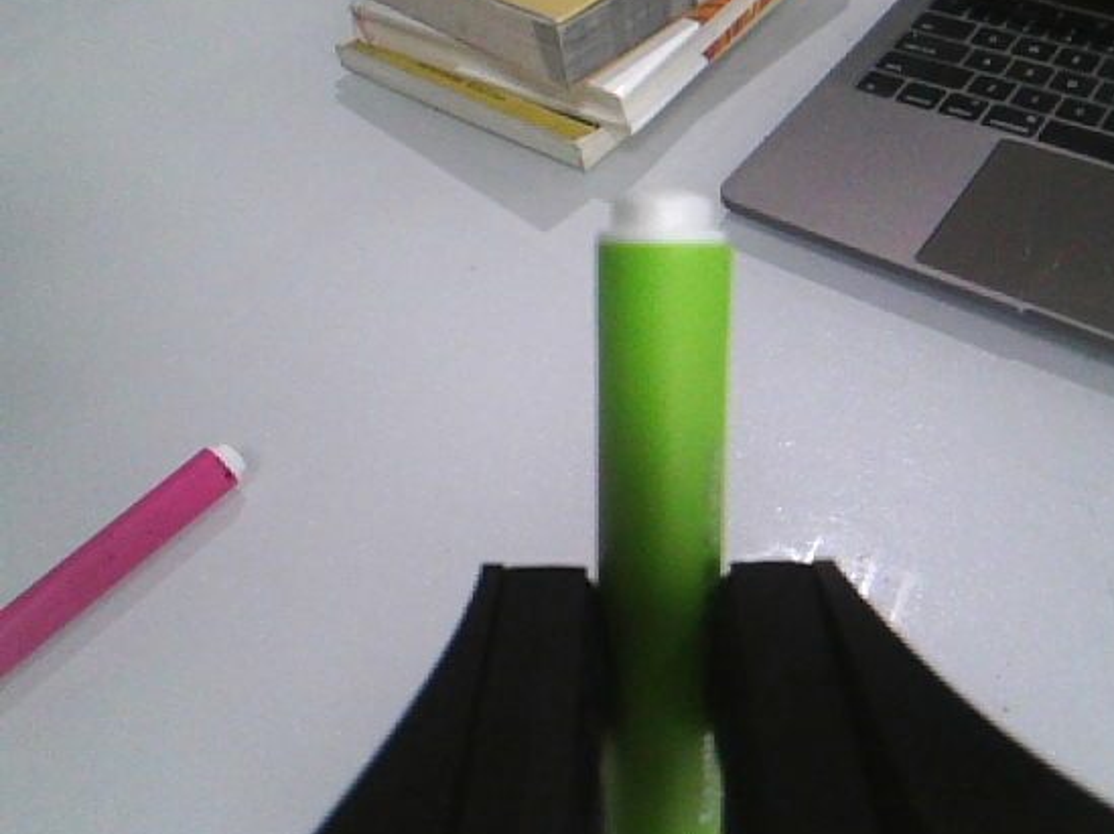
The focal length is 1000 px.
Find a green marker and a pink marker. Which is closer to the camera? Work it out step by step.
Green marker: at (664, 252), depth ≈ 9.7 cm
Pink marker: at (183, 496), depth ≈ 31.3 cm
Comparison: 9.7 < 31.3
Closer: green marker
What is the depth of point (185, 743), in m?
0.276
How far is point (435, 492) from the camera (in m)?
0.325
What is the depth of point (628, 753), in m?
0.111
